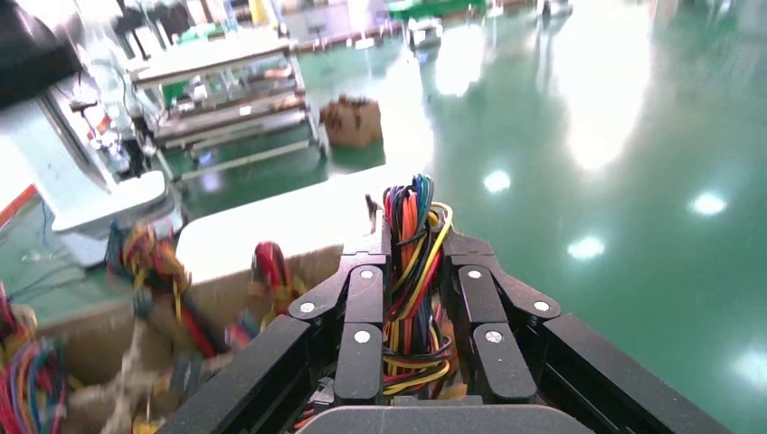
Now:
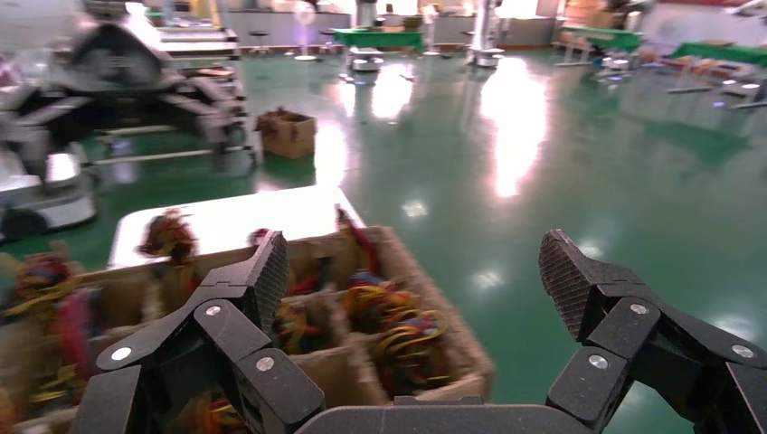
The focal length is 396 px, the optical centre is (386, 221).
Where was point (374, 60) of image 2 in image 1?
[434, 31]
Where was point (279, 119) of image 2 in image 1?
[342, 108]
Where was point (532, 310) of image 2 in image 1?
[649, 285]
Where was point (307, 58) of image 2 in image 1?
[367, 42]
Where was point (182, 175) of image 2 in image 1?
[257, 179]
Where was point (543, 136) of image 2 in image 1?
[640, 79]
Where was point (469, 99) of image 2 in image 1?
[544, 54]
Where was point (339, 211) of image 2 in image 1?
[370, 203]
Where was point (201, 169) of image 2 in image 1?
[273, 170]
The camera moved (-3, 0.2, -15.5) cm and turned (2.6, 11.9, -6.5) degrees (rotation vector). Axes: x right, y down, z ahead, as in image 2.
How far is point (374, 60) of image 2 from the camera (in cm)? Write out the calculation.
Match in image 1: (434, 31)
Lens distortion: small
Corrected for the turn = (434, 31) rotated by (-2.6, -11.9, 6.5) degrees = (371, 56)
Disparity in y = 56 - 60 = -4 px, too small to triangulate
Depth by eye ~ 596.8 cm
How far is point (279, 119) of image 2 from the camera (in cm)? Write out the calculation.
Match in image 1: (342, 108)
Lens distortion: small
Corrected for the turn = (342, 108) rotated by (-2.6, -11.9, 6.5) degrees = (270, 114)
Disparity in x = 270 - 279 = -9 px, too small to triangulate
Depth by eye ~ 305.1 cm
